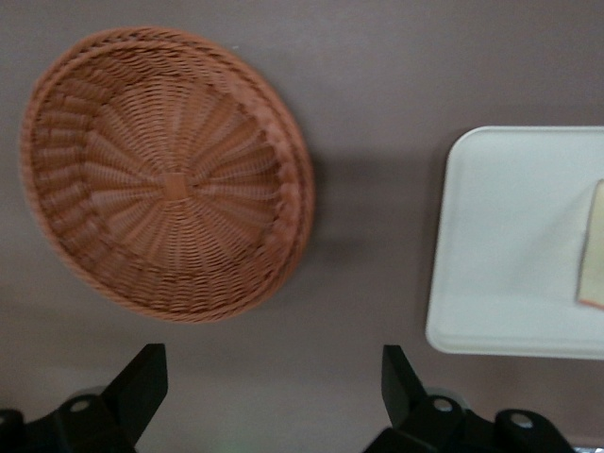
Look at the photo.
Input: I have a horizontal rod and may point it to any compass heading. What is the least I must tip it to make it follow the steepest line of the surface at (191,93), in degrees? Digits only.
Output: 1
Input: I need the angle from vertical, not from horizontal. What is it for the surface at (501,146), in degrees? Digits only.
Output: 90
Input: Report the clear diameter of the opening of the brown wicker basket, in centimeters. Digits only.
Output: 27
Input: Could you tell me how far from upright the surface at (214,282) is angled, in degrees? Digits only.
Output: 38
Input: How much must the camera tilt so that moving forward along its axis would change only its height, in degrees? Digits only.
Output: 21
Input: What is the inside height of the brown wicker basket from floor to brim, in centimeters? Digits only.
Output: 4
